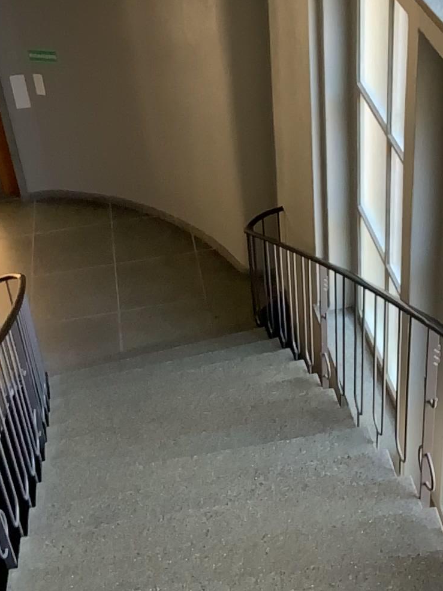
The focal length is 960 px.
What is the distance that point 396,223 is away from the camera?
167 inches

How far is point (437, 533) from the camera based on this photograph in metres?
3.59

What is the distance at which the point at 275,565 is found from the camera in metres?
3.47

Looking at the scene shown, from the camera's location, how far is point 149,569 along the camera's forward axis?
11.6ft

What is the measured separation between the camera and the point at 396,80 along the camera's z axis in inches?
154

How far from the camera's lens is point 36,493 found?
4.42 m

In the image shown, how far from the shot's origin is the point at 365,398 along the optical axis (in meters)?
4.79

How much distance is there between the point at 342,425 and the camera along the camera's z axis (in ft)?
16.2

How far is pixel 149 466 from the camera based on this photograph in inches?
183
